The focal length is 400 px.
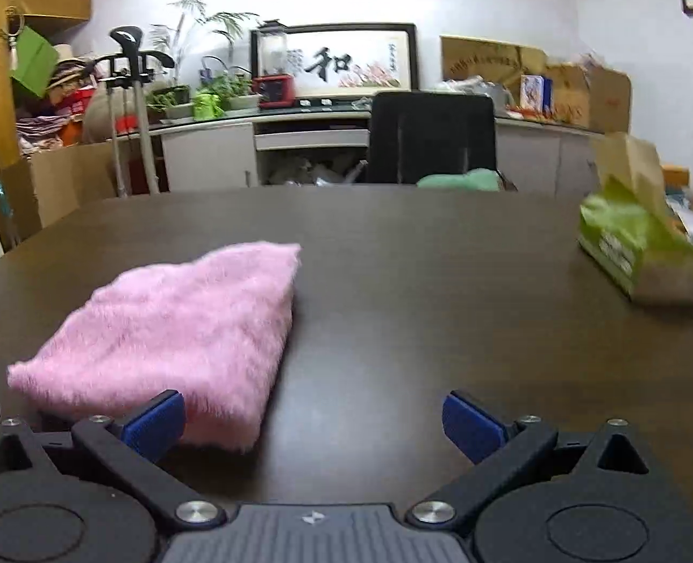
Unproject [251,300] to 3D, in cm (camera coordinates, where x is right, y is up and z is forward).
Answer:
(-5.9, -1.2, 24.7)

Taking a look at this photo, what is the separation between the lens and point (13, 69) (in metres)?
1.24

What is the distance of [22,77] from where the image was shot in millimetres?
1328

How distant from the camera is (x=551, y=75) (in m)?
1.66

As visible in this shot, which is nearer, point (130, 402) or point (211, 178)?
point (130, 402)

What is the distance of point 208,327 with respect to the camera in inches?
9.16

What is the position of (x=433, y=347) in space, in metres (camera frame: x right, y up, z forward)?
(0.058, -0.043, 0.259)

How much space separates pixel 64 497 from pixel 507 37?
2.41 m

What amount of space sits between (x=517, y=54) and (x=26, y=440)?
2382 millimetres

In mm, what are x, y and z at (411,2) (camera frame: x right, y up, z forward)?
(372, 1498, 1746)

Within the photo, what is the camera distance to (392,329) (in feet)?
0.91

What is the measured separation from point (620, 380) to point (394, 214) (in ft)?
1.13

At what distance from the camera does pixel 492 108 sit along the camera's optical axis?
1.27 m

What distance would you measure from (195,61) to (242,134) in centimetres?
73.6

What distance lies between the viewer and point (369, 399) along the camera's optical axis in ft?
0.71

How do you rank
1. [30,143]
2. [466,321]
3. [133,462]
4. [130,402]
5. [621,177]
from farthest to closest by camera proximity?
[30,143]
[621,177]
[466,321]
[130,402]
[133,462]

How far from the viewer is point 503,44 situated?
177.5 centimetres

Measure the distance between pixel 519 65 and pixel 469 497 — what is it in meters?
2.33

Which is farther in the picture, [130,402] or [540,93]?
[540,93]

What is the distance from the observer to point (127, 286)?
0.925 feet

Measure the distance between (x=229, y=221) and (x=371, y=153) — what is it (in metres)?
0.98

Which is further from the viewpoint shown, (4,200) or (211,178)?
(211,178)

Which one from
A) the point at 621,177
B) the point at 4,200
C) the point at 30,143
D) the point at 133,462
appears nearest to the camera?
the point at 133,462
